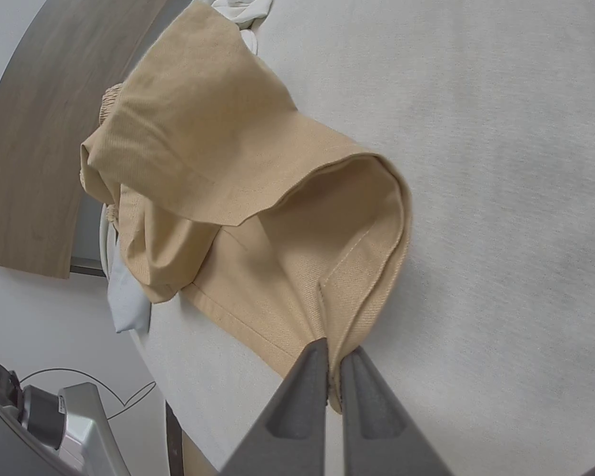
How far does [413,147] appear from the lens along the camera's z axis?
107 millimetres

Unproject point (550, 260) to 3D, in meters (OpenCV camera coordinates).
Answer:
(0.091, 0.011, 0.062)

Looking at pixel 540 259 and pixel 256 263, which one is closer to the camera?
pixel 540 259

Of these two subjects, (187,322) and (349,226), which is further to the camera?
(187,322)

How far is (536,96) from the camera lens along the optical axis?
6.6cm

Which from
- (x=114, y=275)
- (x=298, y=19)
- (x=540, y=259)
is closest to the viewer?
(x=540, y=259)

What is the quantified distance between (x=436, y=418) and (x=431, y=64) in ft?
0.574

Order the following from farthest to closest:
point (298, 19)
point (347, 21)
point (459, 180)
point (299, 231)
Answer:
point (298, 19) > point (347, 21) > point (299, 231) > point (459, 180)

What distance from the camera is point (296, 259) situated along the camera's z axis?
120 mm

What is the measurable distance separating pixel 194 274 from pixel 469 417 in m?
0.195

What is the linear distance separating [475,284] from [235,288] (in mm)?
136

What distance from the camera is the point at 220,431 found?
0.187m

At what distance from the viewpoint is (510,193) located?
0.247ft

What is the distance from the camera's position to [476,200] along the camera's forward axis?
85 millimetres

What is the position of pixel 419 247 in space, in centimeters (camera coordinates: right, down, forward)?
(5.3, 0.5, 10.0)

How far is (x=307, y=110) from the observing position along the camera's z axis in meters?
0.161

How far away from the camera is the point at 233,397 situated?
17.5 cm

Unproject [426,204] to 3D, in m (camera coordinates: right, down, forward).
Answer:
(0.058, -0.014, 0.101)

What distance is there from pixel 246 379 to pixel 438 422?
0.128 meters

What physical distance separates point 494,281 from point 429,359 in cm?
4.2

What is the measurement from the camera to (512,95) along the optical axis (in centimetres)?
7.4

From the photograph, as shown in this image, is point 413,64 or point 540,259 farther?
point 413,64

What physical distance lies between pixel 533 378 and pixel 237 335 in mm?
158
